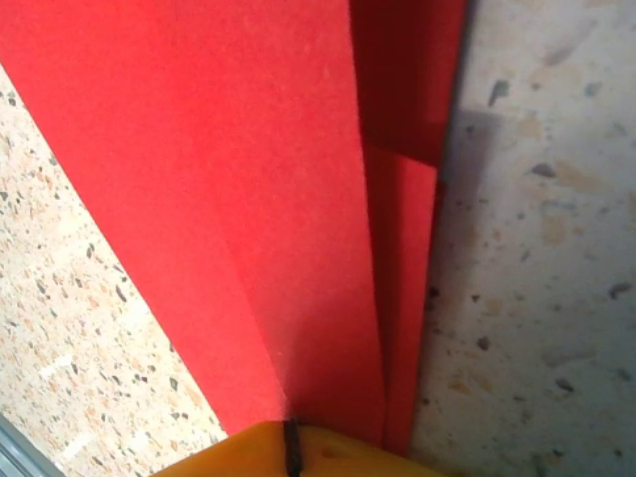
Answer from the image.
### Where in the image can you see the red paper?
[224, 137]

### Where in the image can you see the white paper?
I can't answer that: there isn't a white paper in the photo.

